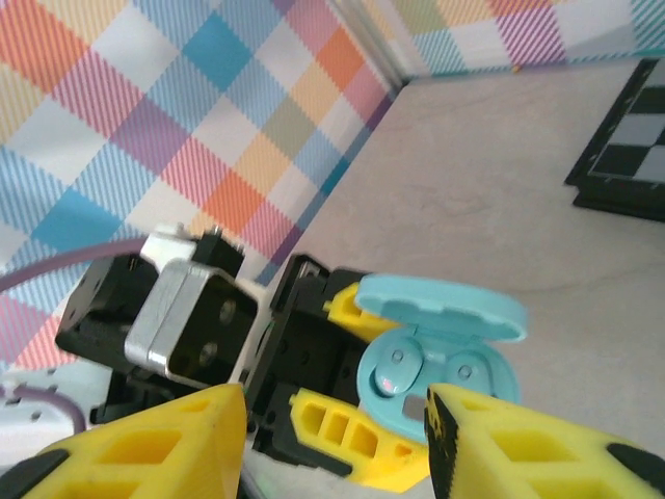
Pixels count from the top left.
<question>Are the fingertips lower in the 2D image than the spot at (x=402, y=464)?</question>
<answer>No</answer>
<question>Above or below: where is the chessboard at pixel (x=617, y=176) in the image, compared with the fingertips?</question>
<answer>Above</answer>
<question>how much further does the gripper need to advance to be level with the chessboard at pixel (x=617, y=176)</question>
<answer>About 0.328 meters</answer>
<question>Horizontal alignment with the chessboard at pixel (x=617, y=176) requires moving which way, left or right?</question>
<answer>Right</answer>
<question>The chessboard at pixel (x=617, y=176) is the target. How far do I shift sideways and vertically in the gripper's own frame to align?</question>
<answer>Right 0.286 meters / down 0.039 meters</answer>
